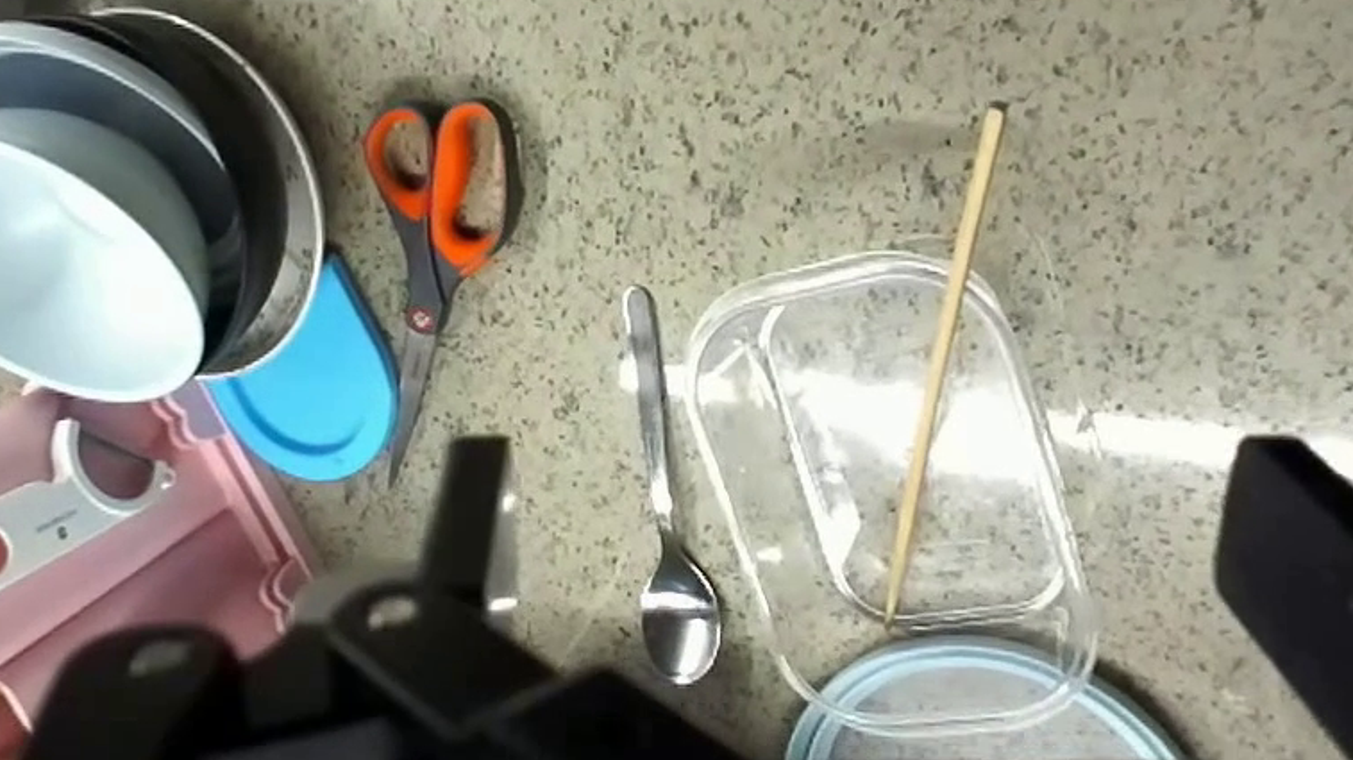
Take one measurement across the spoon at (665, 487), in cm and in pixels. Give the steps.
Real size ~ 18.4 cm
Edge pixels: (643, 289), (687, 684)
Apparent size = sqrt((687 - 643)**2 + (684 - 289)**2) = 397 px
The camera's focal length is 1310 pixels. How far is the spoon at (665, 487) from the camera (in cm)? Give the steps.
Depth = focal length * real size / apparent size = 1310 * 18.4 / 397 = 60.7 cm
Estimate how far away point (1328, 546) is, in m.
0.137
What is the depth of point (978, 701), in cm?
57.6
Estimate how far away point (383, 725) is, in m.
0.108
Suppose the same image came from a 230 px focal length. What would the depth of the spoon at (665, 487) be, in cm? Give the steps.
Depth = focal length * real size / apparent size = 230 * 18.4 / 397 = 10.7 cm
